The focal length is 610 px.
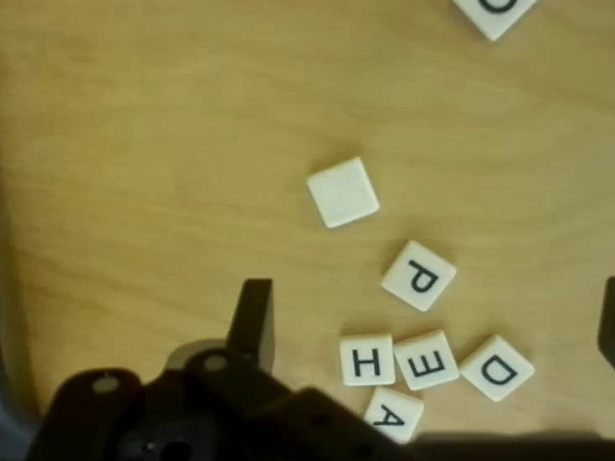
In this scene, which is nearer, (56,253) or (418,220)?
(418,220)

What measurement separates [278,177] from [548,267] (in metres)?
0.093

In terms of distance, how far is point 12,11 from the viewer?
19.4 cm

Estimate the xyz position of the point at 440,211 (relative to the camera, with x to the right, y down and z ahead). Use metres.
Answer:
(0.043, -0.006, 0.197)

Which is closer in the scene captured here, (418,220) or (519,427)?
(418,220)

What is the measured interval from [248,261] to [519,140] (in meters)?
0.098

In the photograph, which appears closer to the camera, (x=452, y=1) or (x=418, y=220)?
(x=452, y=1)

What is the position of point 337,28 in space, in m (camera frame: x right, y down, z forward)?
(0.009, -0.060, 0.182)

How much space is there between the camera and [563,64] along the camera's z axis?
17.6 cm

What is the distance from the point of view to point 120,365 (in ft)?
0.777

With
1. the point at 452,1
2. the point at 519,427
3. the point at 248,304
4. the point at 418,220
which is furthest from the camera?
the point at 519,427

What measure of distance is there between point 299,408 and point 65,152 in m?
0.150

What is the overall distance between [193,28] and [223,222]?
6.3 cm

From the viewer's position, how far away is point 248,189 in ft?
0.670

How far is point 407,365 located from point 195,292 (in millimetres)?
79

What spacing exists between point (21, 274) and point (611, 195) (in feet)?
0.672

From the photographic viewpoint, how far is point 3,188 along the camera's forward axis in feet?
0.713

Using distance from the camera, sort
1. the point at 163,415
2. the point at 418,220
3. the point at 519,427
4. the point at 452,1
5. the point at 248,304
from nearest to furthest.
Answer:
1. the point at 163,415
2. the point at 248,304
3. the point at 452,1
4. the point at 418,220
5. the point at 519,427

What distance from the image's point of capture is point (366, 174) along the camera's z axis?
0.197 metres

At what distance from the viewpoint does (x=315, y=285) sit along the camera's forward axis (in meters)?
0.213

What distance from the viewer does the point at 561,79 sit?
0.584 feet

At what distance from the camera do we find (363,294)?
0.212 m

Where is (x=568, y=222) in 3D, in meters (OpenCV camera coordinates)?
(0.083, -0.003, 0.193)
